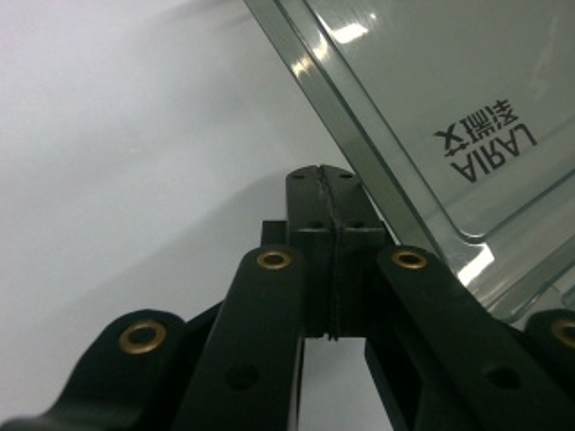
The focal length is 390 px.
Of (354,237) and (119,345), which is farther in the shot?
(354,237)

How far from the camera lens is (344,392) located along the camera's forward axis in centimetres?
10.1

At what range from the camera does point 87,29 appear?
11.7 centimetres

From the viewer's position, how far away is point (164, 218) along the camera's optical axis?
10.6 centimetres

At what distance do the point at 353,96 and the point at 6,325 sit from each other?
112mm

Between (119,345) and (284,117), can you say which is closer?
(119,345)

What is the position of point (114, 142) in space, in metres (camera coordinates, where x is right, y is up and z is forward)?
(-0.048, 0.020, 0.109)

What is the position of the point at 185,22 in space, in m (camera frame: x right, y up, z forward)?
(-0.032, 0.061, 0.123)

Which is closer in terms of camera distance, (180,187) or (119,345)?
(119,345)

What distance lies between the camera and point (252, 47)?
0.409ft

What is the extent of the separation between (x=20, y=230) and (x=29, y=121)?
3.1 centimetres

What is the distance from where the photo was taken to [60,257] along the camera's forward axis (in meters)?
0.099

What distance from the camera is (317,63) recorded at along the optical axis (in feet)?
0.386

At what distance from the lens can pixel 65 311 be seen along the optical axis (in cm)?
9.5

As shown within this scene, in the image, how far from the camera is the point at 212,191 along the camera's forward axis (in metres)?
0.110

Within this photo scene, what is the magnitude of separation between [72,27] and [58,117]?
3.0 cm

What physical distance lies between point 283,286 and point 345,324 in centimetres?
2.4

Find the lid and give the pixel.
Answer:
(484, 99)
